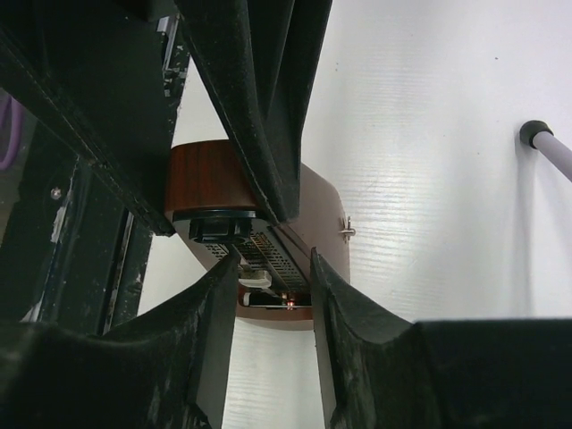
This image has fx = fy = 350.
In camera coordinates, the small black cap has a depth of 11.1 in.
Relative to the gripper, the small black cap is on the right.
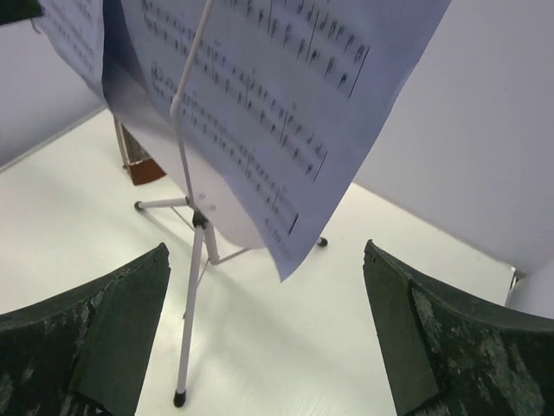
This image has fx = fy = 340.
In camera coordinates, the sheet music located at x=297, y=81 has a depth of 6.5 in.
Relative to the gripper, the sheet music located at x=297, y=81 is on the right.
